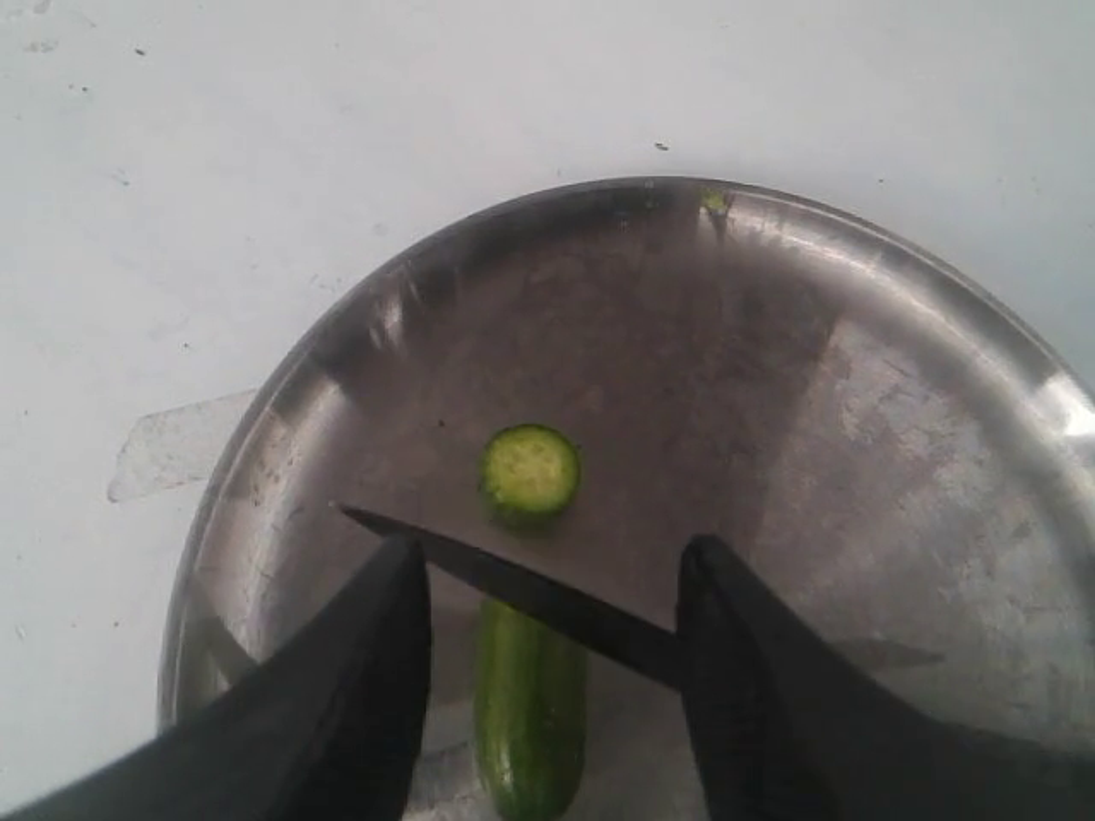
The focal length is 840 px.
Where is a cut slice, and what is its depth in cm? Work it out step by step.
Location: (532, 472)
Endpoints: (479, 476), (579, 476)
Size in pixels = 579 - 479 = 100 px
Actual size ≈ 2.5 cm
Distance = focal length * actual size / size in pixels = 840 * 2.5 / 100 = 21.0 cm
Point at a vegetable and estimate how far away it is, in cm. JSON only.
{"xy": [532, 738], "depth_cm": 16.8}
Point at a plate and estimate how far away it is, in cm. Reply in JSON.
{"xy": [856, 428], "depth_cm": 24.1}
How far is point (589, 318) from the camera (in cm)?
24.0
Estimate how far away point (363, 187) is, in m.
0.25
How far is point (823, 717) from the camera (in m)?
0.07
